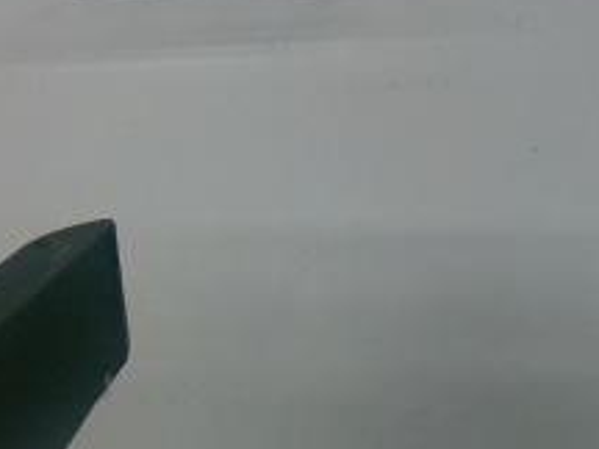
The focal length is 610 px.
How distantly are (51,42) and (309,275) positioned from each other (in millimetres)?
158

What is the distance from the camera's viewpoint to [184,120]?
0.223m

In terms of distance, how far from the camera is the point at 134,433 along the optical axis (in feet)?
0.545

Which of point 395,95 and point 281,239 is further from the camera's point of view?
point 395,95

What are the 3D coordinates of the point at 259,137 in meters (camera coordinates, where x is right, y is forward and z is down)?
(-0.014, 0.213, -0.031)

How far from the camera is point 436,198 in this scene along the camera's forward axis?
189mm

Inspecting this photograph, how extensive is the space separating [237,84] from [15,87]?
0.297 feet

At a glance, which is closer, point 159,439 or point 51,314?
point 51,314

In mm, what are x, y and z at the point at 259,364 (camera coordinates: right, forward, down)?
(-11, 170, 39)

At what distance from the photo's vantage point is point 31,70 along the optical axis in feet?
0.818

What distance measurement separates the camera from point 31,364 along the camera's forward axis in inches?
2.84

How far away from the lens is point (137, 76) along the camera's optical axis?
0.239 m

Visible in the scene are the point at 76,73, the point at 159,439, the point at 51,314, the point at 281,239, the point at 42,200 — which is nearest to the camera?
the point at 51,314

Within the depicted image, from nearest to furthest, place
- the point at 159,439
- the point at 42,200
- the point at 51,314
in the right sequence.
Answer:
the point at 51,314 < the point at 159,439 < the point at 42,200

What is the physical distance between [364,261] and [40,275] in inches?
4.66

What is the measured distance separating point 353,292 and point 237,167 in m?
0.062

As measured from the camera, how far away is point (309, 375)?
0.166 meters

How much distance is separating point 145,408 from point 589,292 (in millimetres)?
127

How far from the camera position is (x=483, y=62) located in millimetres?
216

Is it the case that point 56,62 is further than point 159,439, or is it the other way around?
point 56,62

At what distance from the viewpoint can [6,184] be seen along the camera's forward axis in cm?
22.0

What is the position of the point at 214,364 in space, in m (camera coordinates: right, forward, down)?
(-0.023, 0.172, 0.039)
